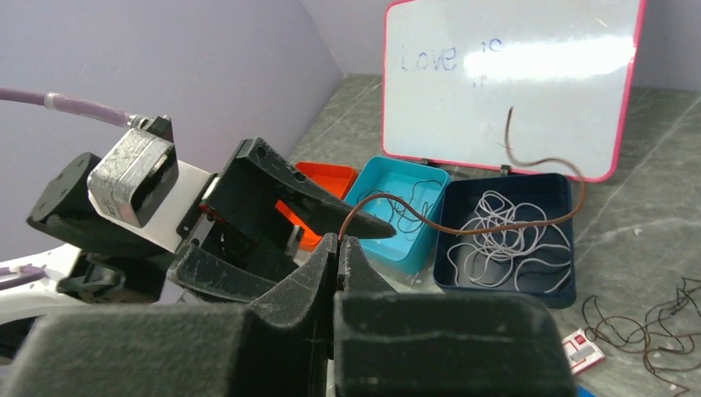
Q: Give the depth of point (284, 243) relative to the camera. [inches]
A: about 11.1 inches
Q: I wonder if point (208, 222) is further away from the camera than point (507, 349). (yes/no)
A: yes
Q: Please report the distance between the lens and point (665, 148). [inches]
A: about 20.4 inches
Q: What's the distance to point (514, 102) from the camera position, in inches?
A: about 22.2 inches
Q: Estimate how far from the lens point (455, 287) is. [inches]
A: about 20.6 inches
